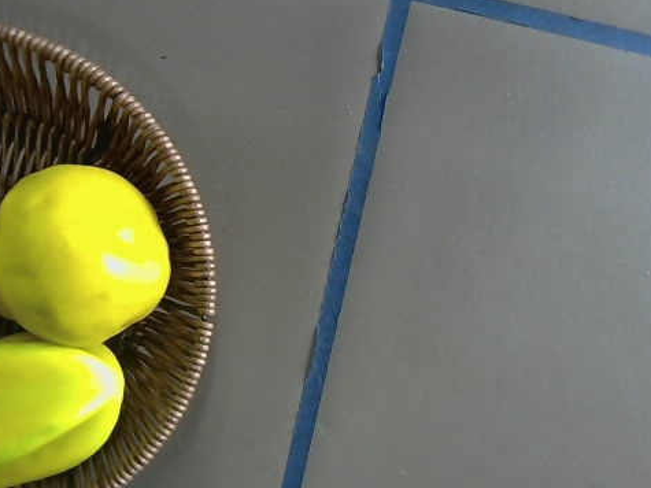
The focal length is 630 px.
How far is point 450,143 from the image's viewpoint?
32.4 cm

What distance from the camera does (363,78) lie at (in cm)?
32.1

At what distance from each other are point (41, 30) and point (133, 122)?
0.284ft

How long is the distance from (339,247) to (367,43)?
4.11 inches

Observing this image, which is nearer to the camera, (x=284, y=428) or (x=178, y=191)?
(x=178, y=191)

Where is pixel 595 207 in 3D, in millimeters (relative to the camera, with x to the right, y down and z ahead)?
(140, -19, 327)

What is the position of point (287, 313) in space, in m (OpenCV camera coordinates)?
(-0.020, 0.036, 0.328)

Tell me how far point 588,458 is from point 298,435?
0.510 feet

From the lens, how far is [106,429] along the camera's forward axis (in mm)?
282

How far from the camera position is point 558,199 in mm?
326

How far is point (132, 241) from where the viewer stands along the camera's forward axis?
10.34 inches

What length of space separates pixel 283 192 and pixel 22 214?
12.2 centimetres

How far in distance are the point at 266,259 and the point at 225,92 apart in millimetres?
87

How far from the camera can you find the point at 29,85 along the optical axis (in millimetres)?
293

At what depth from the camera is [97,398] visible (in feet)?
0.886

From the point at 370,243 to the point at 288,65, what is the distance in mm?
99

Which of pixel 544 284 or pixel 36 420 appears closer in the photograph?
pixel 36 420

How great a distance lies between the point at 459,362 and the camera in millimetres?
332

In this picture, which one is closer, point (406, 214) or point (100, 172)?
point (100, 172)

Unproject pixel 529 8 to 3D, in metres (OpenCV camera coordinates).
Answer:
(0.103, -0.119, 0.320)

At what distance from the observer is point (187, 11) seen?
317 millimetres
